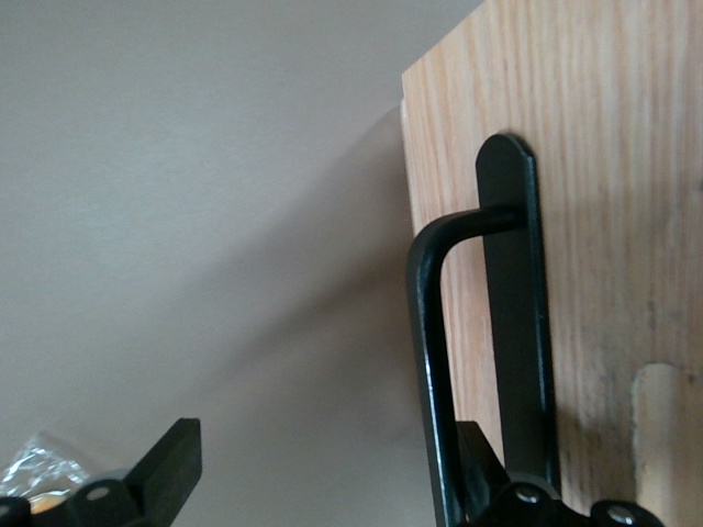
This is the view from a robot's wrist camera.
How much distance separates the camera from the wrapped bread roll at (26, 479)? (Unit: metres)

About 0.343 metres

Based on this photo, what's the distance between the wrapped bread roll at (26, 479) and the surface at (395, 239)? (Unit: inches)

About 14.1 inches

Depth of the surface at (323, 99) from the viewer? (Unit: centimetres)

About 34.0 centimetres

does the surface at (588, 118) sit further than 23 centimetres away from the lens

No

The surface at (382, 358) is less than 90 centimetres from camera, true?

Yes

